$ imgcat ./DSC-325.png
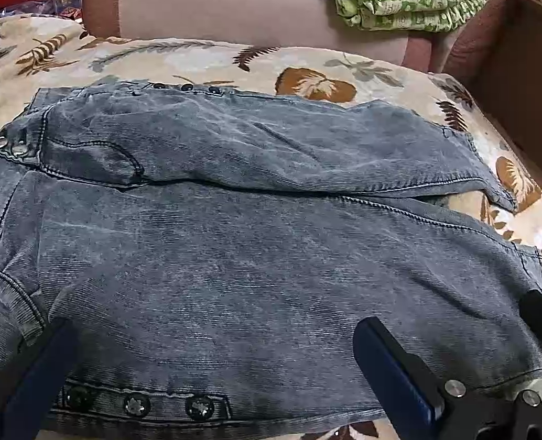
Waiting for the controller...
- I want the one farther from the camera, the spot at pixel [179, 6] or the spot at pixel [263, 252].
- The spot at pixel [179, 6]
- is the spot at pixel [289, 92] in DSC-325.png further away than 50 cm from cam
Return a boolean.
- False
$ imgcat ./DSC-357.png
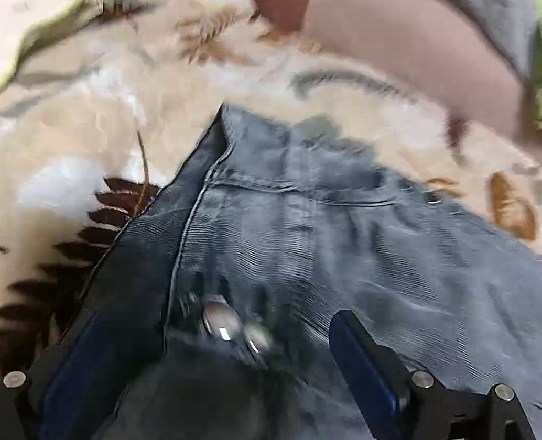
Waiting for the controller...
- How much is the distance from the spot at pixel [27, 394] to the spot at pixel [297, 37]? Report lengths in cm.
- 49.7 cm
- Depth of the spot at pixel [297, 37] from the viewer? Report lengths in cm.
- 42.5 cm
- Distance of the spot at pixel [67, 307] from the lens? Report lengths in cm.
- 13.1 cm
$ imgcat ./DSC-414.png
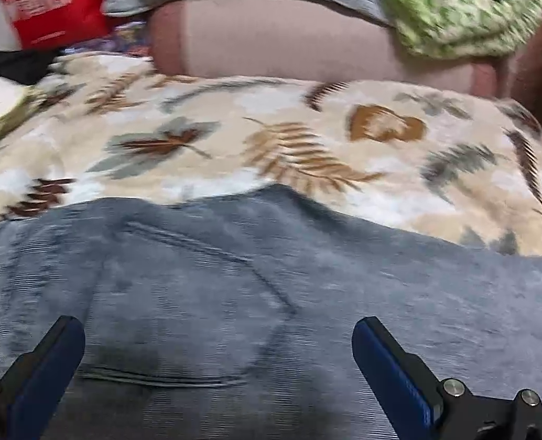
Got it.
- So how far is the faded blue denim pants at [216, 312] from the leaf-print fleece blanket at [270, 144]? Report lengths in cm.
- 23.9 cm
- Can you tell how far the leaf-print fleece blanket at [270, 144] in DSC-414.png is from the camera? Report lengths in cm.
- 37.8 cm
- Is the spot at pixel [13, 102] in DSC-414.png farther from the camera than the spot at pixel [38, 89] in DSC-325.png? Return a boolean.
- True
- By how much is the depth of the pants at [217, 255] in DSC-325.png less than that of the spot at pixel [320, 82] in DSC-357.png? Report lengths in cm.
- 13.8 cm
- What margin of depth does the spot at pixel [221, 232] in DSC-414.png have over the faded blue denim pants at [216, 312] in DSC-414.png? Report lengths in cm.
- 5.2 cm
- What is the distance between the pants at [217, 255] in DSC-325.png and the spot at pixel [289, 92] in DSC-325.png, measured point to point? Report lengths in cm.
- 29.6 cm
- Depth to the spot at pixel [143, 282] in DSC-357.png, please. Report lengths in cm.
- 14.2 cm
